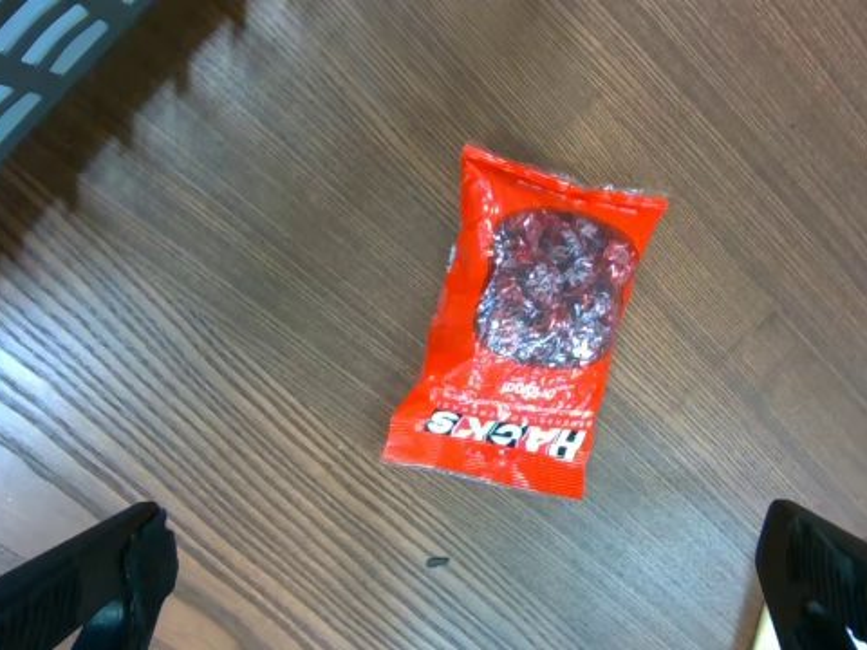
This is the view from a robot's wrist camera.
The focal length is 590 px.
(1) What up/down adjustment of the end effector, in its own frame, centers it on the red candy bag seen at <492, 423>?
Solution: Move the gripper 10.4 centimeters down.
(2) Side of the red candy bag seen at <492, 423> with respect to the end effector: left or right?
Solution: I'd say right.
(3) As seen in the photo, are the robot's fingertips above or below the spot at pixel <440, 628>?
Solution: In the photo, the robot's fingertips are above the spot at pixel <440, 628>.
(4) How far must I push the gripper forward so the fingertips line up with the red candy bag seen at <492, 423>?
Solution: 17.7 centimeters in the pointing direction.
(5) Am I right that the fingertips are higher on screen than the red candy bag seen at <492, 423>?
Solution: No.
